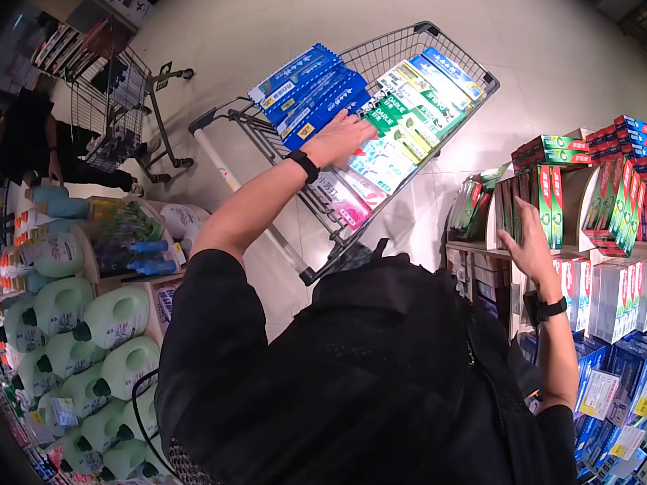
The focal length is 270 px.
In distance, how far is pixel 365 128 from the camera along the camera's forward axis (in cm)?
52.5

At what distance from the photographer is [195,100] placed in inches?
64.42

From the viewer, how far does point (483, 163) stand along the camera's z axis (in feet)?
4.898

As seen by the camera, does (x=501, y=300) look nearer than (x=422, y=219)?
Yes

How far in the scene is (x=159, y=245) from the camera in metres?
0.961

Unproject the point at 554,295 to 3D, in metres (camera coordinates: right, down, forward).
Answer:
(0.395, 0.097, 0.331)

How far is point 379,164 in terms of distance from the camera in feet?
1.849

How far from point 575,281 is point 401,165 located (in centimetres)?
59.7

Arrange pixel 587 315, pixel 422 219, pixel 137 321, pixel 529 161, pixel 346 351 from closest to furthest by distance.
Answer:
pixel 346 351, pixel 587 315, pixel 529 161, pixel 137 321, pixel 422 219

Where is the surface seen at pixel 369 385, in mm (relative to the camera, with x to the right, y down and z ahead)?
(33, 111, 185)

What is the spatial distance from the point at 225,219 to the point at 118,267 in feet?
2.824

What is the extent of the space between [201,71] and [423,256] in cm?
209.0

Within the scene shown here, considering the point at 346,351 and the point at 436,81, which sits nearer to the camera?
the point at 346,351

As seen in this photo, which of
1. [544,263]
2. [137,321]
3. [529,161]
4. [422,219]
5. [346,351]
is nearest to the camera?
[346,351]

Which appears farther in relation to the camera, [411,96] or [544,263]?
[411,96]

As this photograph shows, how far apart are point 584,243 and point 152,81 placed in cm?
223.6

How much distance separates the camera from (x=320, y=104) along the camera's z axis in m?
0.548

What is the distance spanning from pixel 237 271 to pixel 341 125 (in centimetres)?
35.6

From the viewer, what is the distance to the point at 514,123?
138.6 centimetres

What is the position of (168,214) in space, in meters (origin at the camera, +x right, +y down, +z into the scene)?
(-0.853, -0.146, 1.286)

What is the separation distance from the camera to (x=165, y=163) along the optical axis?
1.699 m

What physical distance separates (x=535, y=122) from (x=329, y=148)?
1.852 meters

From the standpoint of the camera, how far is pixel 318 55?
1.881ft
